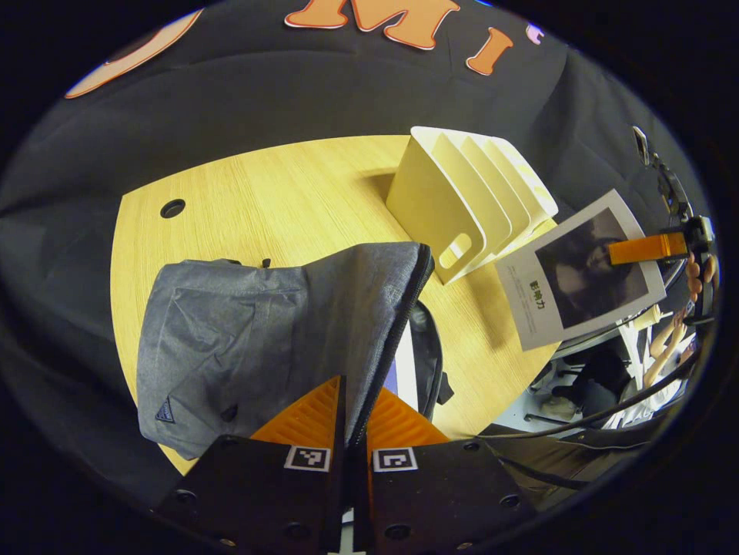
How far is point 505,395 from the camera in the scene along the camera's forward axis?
0.340 m

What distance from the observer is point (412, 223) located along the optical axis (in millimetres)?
432

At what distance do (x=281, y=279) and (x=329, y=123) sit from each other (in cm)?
51.0

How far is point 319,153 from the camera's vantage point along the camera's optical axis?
1.774 feet

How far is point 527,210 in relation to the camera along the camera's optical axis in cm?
44.1

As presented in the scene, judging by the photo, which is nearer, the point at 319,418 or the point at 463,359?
the point at 319,418

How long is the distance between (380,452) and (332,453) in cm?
1.7

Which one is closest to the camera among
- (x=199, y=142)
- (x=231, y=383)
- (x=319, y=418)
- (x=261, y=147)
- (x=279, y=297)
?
(x=319, y=418)

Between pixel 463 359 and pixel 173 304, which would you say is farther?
pixel 463 359

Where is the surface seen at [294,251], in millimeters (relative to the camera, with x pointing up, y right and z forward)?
(47, -119, 379)

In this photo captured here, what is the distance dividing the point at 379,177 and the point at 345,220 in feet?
0.623

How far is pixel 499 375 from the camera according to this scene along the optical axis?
357mm

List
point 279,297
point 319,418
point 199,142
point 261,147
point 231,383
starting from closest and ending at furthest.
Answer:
point 319,418 → point 231,383 → point 279,297 → point 199,142 → point 261,147

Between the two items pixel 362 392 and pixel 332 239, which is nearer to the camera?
pixel 362 392

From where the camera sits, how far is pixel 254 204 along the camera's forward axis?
0.411 meters

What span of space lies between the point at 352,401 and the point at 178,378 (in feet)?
0.872

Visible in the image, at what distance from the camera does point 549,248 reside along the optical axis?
0.292 meters

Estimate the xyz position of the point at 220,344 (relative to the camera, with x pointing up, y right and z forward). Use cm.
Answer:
(-9.5, -18.5, 25.7)

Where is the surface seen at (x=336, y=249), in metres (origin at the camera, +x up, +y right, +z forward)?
(0.053, -0.054, 0.399)

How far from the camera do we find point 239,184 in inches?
16.95

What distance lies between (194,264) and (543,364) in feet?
2.217

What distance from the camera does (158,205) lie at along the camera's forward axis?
0.361 metres

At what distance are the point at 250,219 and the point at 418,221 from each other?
0.976 feet
